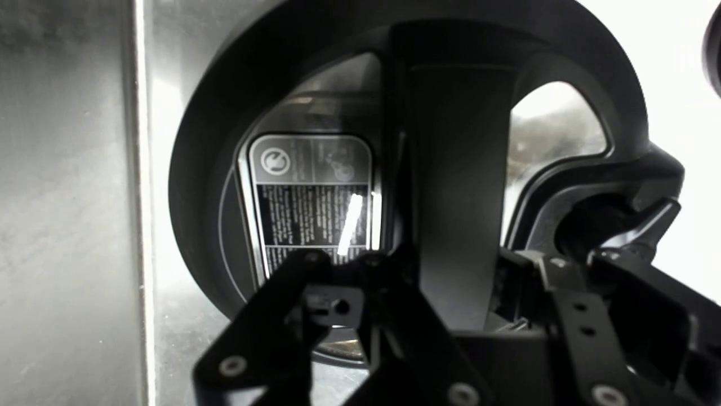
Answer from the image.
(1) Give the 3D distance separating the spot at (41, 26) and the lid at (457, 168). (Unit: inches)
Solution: I get 7.4in.
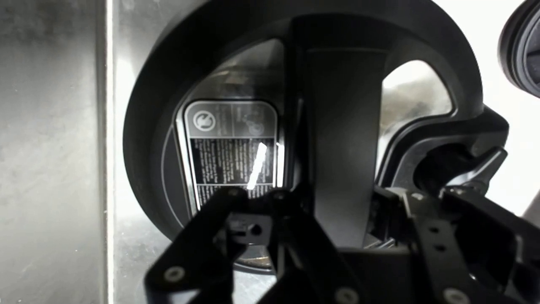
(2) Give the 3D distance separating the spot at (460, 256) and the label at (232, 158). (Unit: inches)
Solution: I get 4.4in.
